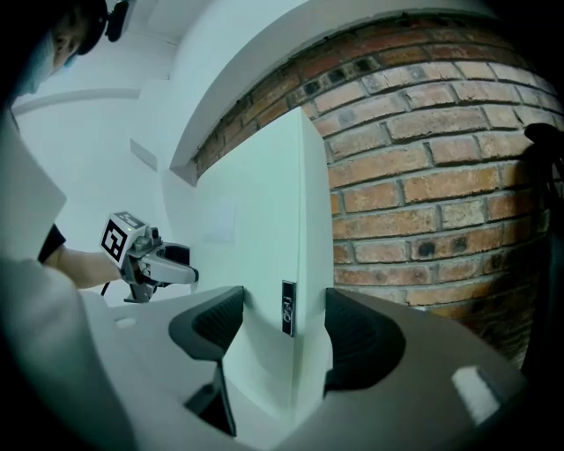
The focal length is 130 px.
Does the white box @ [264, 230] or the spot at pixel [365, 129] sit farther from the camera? the spot at pixel [365, 129]
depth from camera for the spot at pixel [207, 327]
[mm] about 49 millimetres
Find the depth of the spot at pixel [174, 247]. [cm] about 22.1 centimetres
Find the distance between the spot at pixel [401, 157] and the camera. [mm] about 185 millimetres
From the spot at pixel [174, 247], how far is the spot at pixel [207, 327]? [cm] about 25.7 centimetres
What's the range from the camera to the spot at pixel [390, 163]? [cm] about 19.9 centimetres
